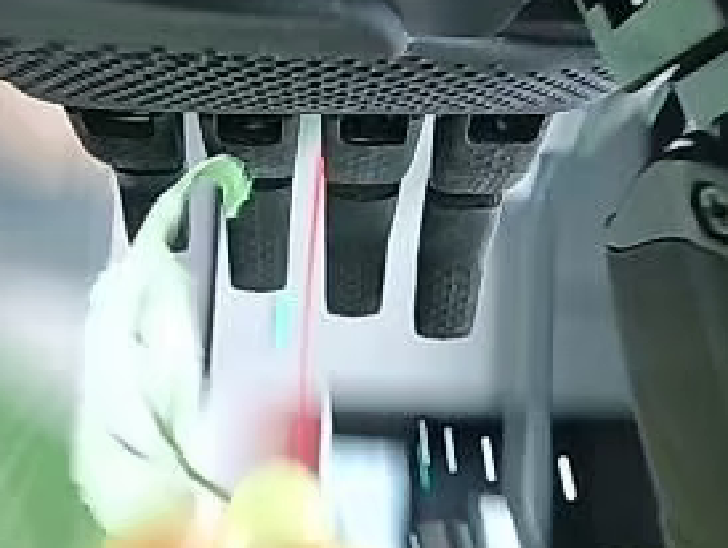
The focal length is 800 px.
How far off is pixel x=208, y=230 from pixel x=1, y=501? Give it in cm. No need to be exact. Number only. 8
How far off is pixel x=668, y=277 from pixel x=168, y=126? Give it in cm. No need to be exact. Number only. 8
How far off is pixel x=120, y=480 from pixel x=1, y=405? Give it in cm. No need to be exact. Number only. 6
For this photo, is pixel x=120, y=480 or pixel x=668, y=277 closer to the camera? pixel x=668, y=277
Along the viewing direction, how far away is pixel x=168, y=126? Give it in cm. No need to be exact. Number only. 12
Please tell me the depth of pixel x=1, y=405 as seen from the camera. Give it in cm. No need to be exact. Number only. 18
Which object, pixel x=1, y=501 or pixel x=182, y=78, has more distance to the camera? pixel x=1, y=501
